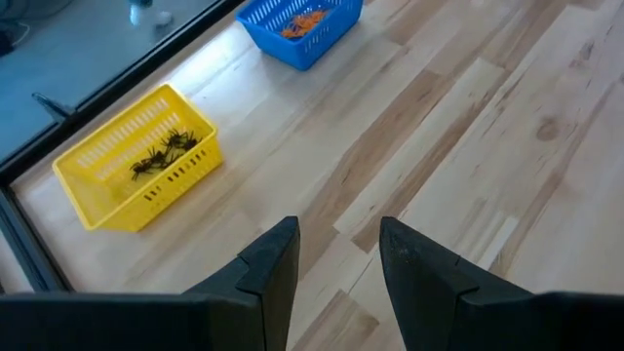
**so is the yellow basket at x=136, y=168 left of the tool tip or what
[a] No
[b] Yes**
b

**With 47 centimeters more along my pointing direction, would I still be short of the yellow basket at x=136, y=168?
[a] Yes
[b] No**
b

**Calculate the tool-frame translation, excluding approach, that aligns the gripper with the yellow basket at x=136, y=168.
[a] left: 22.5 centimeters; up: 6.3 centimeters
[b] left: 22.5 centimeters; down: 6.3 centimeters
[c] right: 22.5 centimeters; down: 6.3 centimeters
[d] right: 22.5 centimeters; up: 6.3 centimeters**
b

